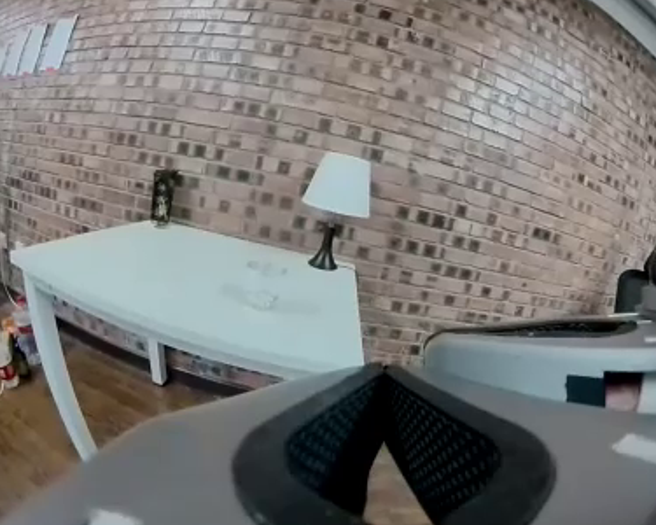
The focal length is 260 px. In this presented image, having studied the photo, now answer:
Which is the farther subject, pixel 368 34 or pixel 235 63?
pixel 235 63

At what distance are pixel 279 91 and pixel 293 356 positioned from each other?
89.5cm

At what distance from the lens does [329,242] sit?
875 millimetres

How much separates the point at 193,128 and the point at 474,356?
1.15 meters

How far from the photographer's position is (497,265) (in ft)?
3.16

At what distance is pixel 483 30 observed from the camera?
72.2 cm

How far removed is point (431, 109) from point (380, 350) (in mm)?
1003

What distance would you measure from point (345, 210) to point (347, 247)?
0.842ft

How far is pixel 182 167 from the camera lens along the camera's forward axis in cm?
96.0

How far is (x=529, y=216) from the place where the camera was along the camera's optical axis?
90.0 cm

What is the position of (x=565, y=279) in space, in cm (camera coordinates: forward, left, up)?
(95.9, -113.4, -10.6)

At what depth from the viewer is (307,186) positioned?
3.091ft

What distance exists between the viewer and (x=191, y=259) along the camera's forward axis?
0.71 m

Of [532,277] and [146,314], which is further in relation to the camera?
[532,277]

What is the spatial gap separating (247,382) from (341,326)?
877mm

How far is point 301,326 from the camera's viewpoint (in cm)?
51.1

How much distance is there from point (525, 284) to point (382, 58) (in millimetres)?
1134

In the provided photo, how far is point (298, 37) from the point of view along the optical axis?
0.80 meters

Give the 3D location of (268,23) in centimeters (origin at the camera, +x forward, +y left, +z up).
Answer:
(79.4, 27.1, 89.8)

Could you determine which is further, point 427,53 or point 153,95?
point 153,95

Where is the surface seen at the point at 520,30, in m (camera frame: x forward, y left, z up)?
(0.695, -0.789, 1.014)
